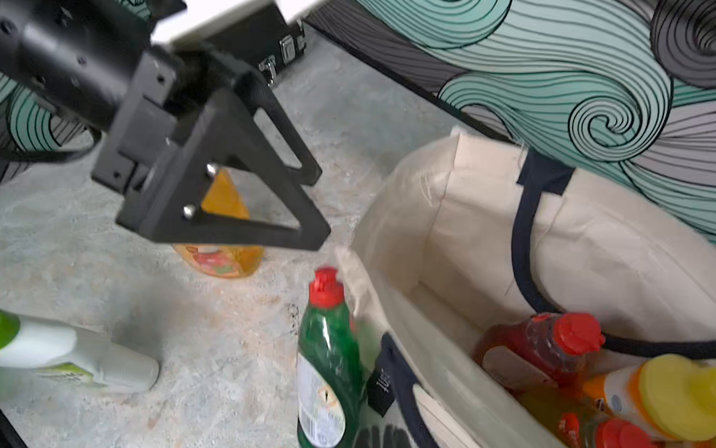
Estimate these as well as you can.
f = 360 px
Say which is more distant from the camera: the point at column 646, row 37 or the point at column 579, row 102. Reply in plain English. Between the point at column 579, row 102 and the point at column 646, row 37, the one that lies farther from the camera is the point at column 579, row 102.
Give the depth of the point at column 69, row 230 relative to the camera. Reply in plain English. The point at column 69, row 230 lies at roughly 54 centimeters from the camera.
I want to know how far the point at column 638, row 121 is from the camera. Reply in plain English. The distance between the camera and the point at column 638, row 121 comes out to 48 centimeters.
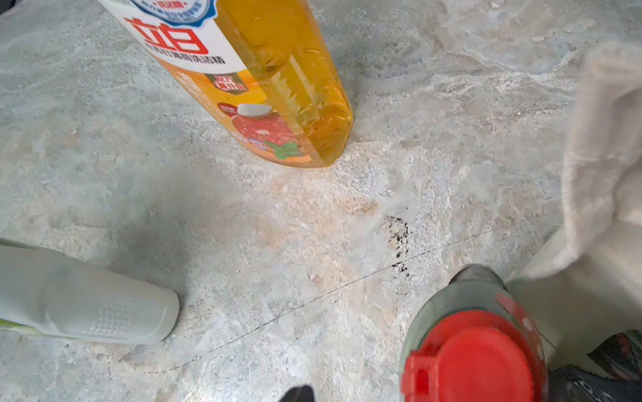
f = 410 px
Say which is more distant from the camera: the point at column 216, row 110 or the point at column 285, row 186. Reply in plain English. Between the point at column 285, row 186 and the point at column 216, row 110, the one that lies farther from the camera is the point at column 285, row 186.
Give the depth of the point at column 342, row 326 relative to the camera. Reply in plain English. The point at column 342, row 326 lies at roughly 30 centimeters from the camera.
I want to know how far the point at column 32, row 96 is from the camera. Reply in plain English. The distance between the camera and the point at column 32, row 96 comes out to 47 centimeters.
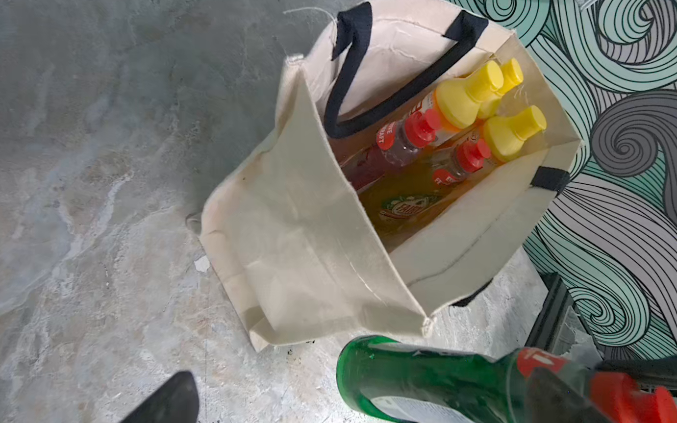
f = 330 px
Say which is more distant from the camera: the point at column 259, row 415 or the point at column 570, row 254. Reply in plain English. Between the point at column 570, row 254 and the point at column 259, row 415, the one that lies farther from the camera is the point at column 570, row 254.
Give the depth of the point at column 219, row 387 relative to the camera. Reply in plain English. The point at column 219, row 387 lies at roughly 33 centimeters from the camera.
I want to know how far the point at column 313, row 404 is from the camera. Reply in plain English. The distance between the camera and the point at column 313, row 404 comes out to 37 centimeters.
